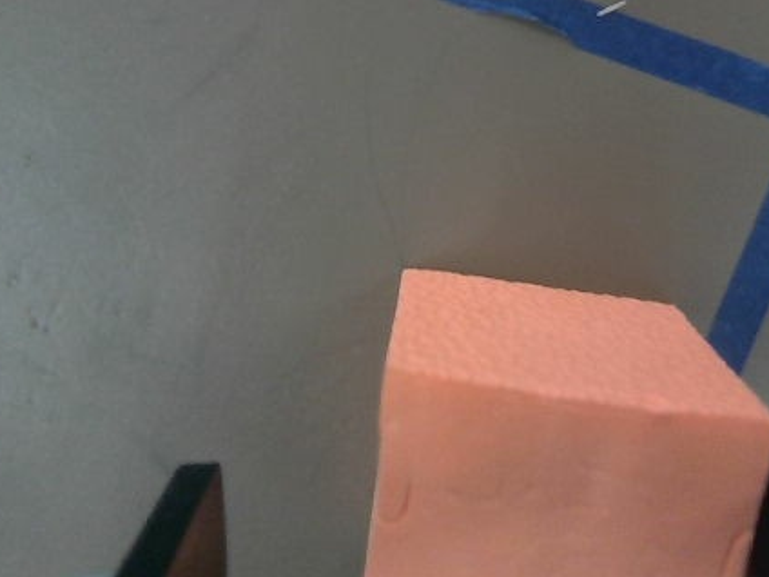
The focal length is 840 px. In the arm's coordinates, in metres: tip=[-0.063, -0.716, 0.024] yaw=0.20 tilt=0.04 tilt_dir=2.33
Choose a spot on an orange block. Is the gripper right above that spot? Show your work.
Orange block: at (575, 454)
Where the gripper would land: (474, 478)
Error right in the image ≈ 0.013 m
Error up in the image ≈ 0.020 m
Image right, in the arm's axes = (cos(yaw), sin(yaw)) = (cos(0.20), sin(0.20)) = (0.980, 0.199)
Image up, in the arm's axes = (-sin(yaw), cos(yaw)) = (-0.199, 0.980)
Move = error right × image right + error up × image up = 0.013 × (0.980, 0.199) + 0.020 × (-0.199, 0.980) = (0.009, 0.022) m
New position = tip + move = (-0.063, -0.716) + (0.009, 0.022) = (-0.054, -0.694) m
Length of the move = √(0.009² + 0.022²) = 0.024 m
Lined up (within 0.02 m)? 0.024 ≥ 0.02, so no
